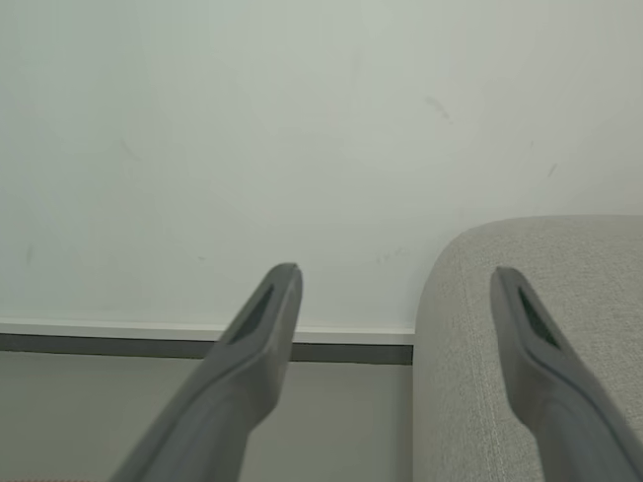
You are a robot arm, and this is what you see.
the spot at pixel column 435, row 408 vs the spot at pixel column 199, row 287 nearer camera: the spot at pixel column 435, row 408
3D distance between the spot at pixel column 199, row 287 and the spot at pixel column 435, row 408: 54 centimetres
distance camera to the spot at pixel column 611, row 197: 62 centimetres
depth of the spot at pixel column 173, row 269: 81 centimetres
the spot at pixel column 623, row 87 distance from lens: 56 centimetres
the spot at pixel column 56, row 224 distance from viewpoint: 81 centimetres
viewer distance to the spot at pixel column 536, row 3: 54 centimetres
